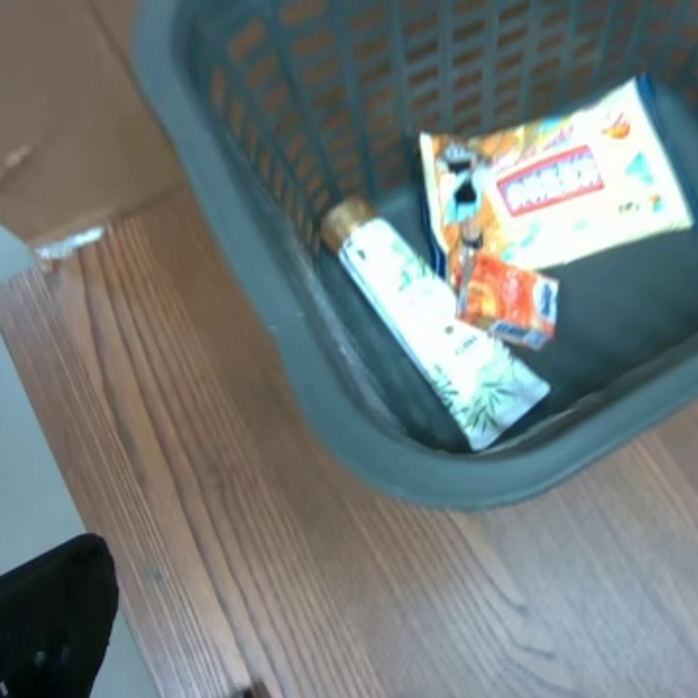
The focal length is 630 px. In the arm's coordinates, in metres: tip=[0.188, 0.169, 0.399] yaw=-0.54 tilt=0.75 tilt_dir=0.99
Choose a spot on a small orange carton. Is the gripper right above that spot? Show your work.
Small orange carton: at (510, 293)
Going straight down, the gripper lands at: (413, 549)
Gap right in the image ≈ 0.067 m
Gap up in the image ≈ 0.185 m
Image right, in the arm's axes = (cos(yaw), sin(yaw)) = (cos(-0.54), sin(-0.54)) = (0.858, -0.514)
Image up, in the arm's axes = (-sin(yaw), cos(yaw)) = (0.514, 0.858)
Move = gap right · image right + gap up · image up = 0.067 · (0.858, -0.514) + 0.185 · (0.514, 0.858) = (0.153, 0.124) m
New position = tip + move = (0.188, 0.169) + (0.153, 0.124) = (0.341, 0.293) m
Distance to move = √(0.153² + 0.124²) = 0.197 m
Lined up (within 0.02 m)? 0.197 ≥ 0.02, so no
